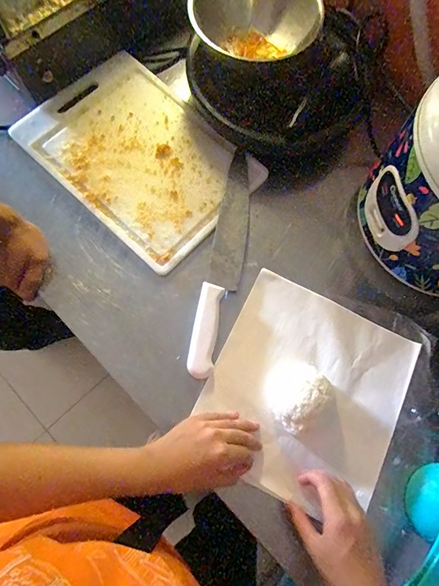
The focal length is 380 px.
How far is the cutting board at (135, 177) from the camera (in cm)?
59.6
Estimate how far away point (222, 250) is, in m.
0.541
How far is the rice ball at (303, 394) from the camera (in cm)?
49.5
